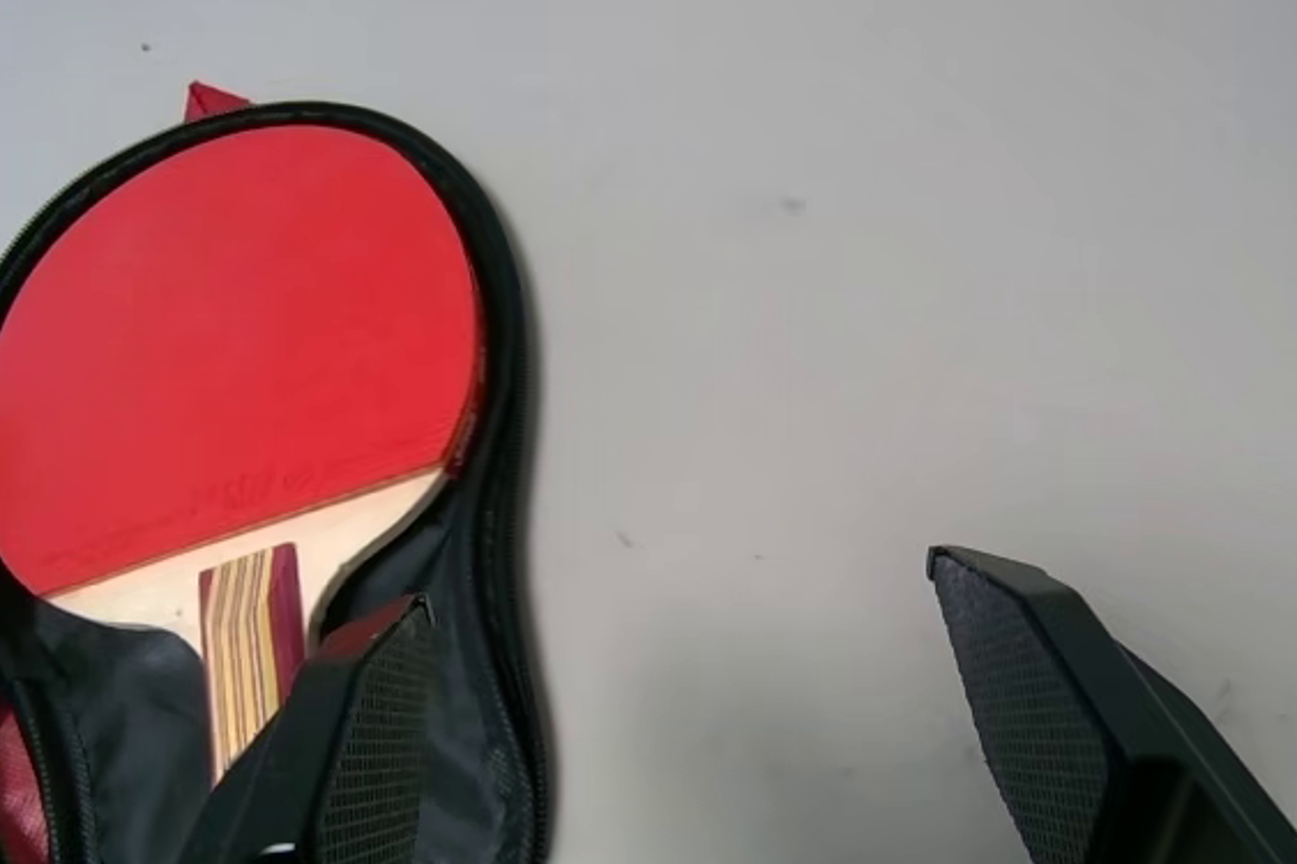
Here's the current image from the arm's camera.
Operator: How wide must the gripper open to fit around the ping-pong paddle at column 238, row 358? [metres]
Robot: 0.153 metres
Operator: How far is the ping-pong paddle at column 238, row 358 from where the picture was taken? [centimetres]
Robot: 25.2 centimetres
